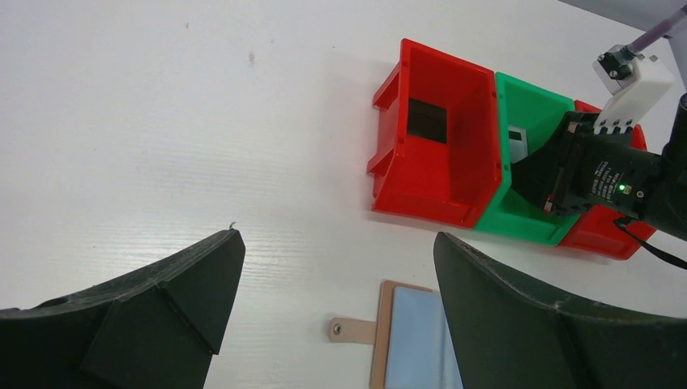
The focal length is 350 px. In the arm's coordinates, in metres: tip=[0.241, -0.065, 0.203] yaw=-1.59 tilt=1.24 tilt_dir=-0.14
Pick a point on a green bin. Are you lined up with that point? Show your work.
Green bin: at (533, 109)
Where the gripper would land if lowered straight down: (276, 281)
Offset right in the picture: about 0.301 m
Offset up in the picture: about 0.219 m
Picture right, in the arm's axes = (cos(yaw), sin(yaw)) = (cos(-1.59), sin(-1.59)) = (-0.019, -1.000)
Picture up, in the arm's axes = (-sin(yaw), cos(yaw)) = (1.000, -0.019)
Move = offset right * picture right + offset up * picture up = 0.301 * (-0.019, -1.000) + 0.219 * (1.000, -0.019) = (0.213, -0.305) m
Goal = tip + move = (0.241, -0.065) + (0.213, -0.305) = (0.454, -0.370) m
Length of the move = sqrt(0.213^2 + (-0.305)^2) = 0.372 m
Lined up (within 0.02 m)? 0.372 >= 0.02, so no
